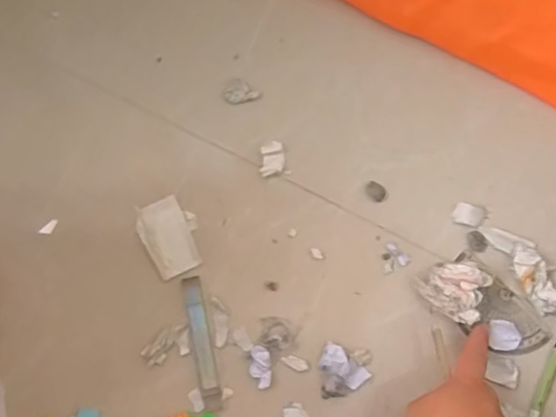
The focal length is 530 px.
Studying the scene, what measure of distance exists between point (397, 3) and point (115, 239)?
0.347m

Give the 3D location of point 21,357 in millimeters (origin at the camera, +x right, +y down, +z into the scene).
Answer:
(-222, 129, 458)

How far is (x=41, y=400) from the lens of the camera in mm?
446

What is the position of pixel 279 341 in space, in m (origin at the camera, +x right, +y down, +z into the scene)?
(0.001, 0.110, 0.444)

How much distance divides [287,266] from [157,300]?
117mm

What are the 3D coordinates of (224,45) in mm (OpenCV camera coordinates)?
(-52, -159, 522)

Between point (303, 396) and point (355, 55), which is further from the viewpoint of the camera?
point (355, 55)

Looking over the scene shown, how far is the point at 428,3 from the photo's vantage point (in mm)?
506

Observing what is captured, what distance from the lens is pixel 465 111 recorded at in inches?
20.21

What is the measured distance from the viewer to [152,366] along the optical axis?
0.444 meters

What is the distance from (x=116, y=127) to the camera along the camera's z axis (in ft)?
1.625

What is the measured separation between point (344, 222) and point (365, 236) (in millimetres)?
22

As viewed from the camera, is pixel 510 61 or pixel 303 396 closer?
pixel 303 396

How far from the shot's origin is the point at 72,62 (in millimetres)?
512

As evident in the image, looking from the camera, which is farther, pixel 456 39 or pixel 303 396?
pixel 456 39

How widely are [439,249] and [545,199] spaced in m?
0.111

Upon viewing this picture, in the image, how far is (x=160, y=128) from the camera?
0.497 meters

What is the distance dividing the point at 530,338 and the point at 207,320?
27.6 centimetres

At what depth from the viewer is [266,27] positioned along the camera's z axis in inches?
20.84

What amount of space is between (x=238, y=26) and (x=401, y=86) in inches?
6.70

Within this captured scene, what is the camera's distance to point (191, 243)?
47.2 cm
